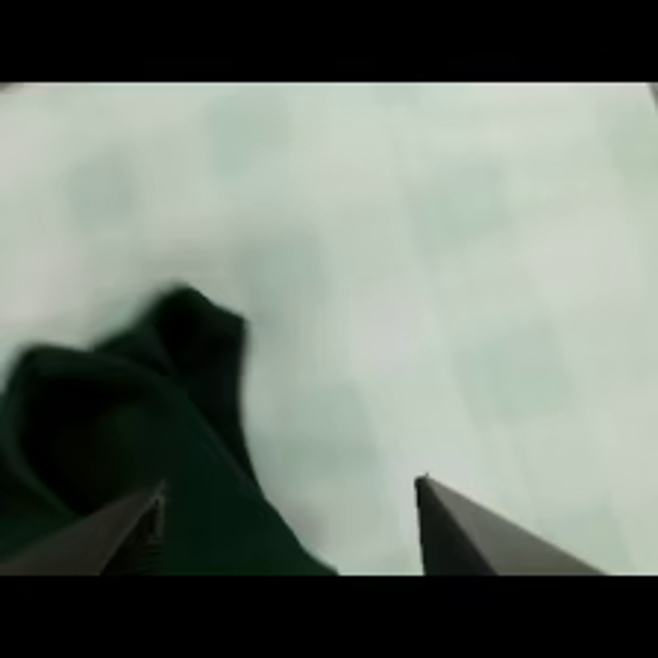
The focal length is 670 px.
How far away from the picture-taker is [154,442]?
0.316m

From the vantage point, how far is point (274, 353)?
0.312 m

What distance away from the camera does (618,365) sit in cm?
26.8

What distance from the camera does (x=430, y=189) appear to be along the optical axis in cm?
29.8

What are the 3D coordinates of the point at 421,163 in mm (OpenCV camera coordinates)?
(61, -90, 300)

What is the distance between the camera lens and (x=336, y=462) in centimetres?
29.7

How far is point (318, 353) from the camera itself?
0.305m

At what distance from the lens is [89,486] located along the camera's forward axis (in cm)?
32.2

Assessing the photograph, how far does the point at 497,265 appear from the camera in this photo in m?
0.286

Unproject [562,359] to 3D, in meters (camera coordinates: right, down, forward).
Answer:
(0.113, -0.002, 0.275)

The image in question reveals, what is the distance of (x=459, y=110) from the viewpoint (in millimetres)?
299

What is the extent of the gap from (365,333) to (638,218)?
119 millimetres

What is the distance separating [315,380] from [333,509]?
58mm

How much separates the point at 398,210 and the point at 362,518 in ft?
0.450

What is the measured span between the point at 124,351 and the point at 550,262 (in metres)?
0.198

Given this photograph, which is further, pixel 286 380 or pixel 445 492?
pixel 286 380

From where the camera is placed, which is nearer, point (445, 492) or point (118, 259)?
point (445, 492)

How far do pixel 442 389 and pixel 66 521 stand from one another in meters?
0.186

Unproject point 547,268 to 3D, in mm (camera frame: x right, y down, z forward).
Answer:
(109, -40, 280)
